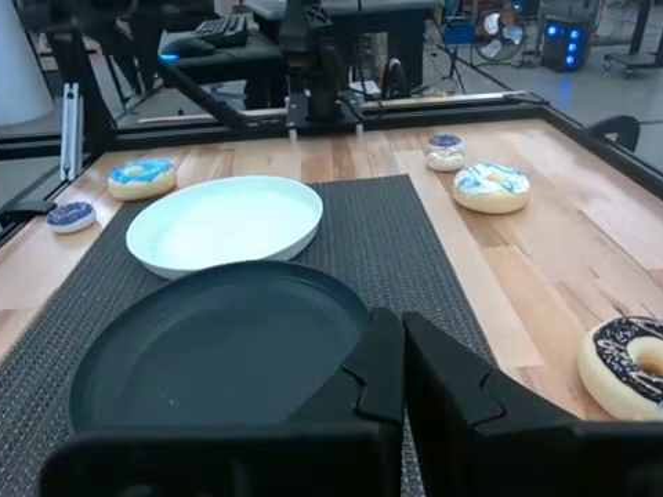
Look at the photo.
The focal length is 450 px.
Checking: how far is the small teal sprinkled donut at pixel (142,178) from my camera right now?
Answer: 54.9 centimetres
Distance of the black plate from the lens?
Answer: 31.8 centimetres
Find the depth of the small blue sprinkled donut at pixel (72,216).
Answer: 49.8 centimetres
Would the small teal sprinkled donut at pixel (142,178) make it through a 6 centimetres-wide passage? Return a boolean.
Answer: False
